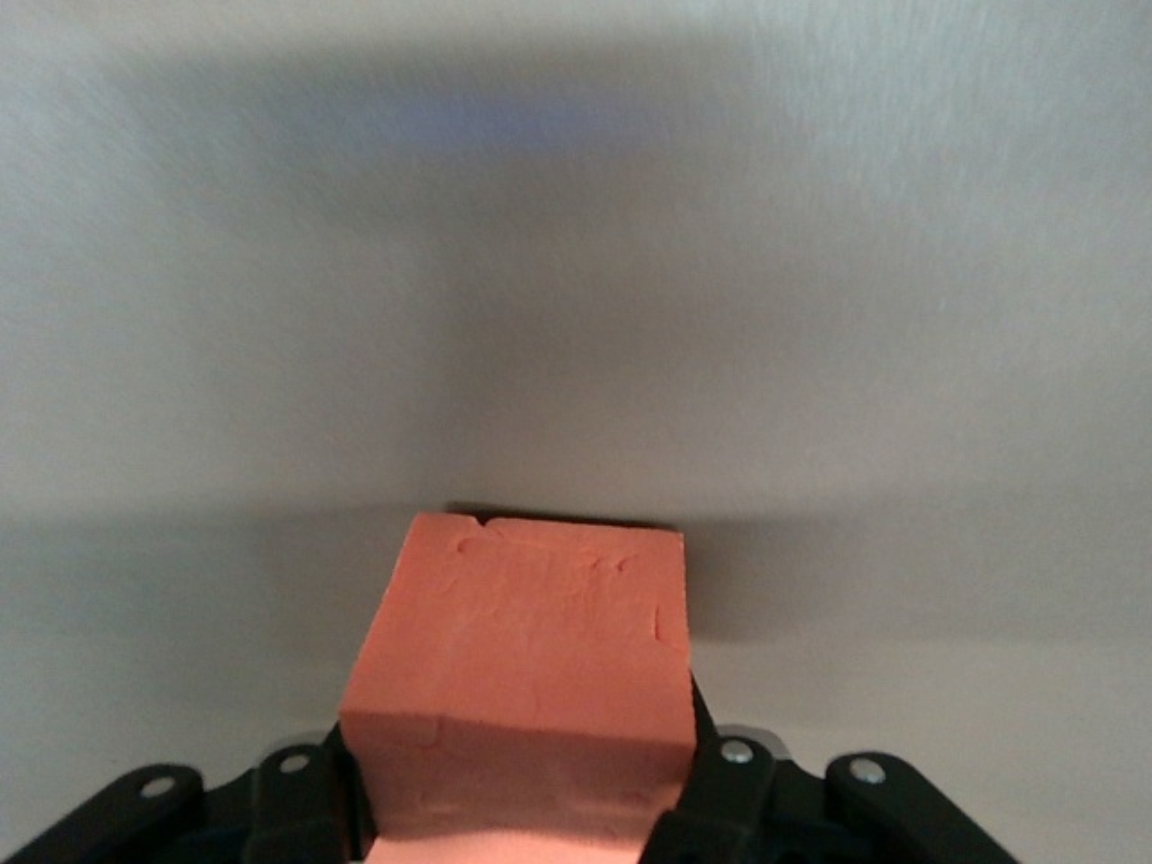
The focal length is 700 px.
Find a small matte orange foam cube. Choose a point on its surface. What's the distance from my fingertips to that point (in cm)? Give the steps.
Where the fingertips would meet: pixel (534, 688), depth ≈ 16.4 cm
Small matte orange foam cube: pixel (517, 701), depth ≈ 11.8 cm
Forward = object depth − fingertip depth = 11.8 − 16.4 = -4.6 cm
Right of the fingertips ≈ 0.0 cm
Down from the fingertips ≈ -1.5 cm
Distance = √(forward² + right² + down²) = √((-4.6)² + 0.0² + (-1.5)²) = 4.8 cm
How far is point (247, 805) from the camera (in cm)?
10.8
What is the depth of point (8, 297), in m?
0.15
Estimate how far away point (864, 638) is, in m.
0.16
